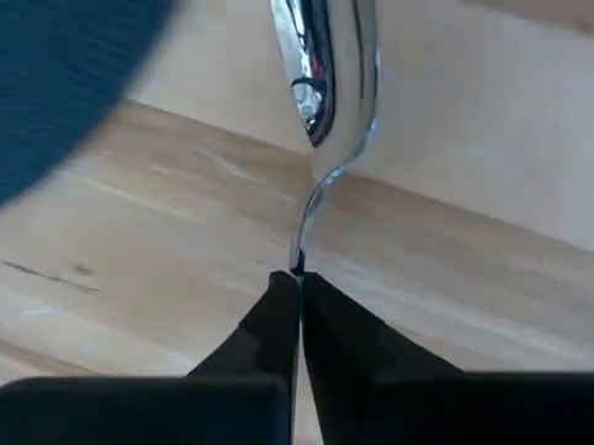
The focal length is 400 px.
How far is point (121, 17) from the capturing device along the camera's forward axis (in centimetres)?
10.2

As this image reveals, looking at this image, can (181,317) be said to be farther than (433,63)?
Yes

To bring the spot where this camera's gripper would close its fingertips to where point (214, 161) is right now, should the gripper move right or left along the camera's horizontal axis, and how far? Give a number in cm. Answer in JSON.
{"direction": "left", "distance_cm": 2.5}

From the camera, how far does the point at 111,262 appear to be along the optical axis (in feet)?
0.442

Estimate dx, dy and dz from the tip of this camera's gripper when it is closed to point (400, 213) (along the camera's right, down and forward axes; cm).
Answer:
(2.8, -2.2, 0.6)

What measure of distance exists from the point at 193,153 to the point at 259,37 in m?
0.037

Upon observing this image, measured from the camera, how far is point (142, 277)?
0.136m

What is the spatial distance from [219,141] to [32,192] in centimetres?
7.0

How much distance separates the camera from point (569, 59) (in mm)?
97

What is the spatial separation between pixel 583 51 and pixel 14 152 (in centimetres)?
15.8

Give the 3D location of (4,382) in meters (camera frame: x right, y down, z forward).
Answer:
(-0.133, 0.073, 0.168)

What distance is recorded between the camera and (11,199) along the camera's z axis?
0.424 feet

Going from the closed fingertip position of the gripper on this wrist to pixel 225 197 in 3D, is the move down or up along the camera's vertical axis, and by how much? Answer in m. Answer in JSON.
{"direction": "up", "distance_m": 0.027}

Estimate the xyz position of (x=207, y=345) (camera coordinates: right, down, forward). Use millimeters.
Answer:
(-33, 45, 144)

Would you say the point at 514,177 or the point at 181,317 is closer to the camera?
the point at 514,177

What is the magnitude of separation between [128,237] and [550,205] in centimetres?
12.5

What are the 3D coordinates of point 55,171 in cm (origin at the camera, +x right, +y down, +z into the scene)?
(-7.9, -1.7, 12.3)

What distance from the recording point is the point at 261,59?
104 millimetres

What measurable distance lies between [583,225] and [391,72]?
0.214 ft

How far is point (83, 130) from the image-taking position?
0.379ft

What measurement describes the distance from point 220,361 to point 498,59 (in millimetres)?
92

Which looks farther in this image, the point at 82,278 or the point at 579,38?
the point at 82,278

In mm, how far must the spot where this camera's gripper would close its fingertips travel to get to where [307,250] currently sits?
18

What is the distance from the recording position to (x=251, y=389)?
34 mm

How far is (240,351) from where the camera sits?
63 millimetres
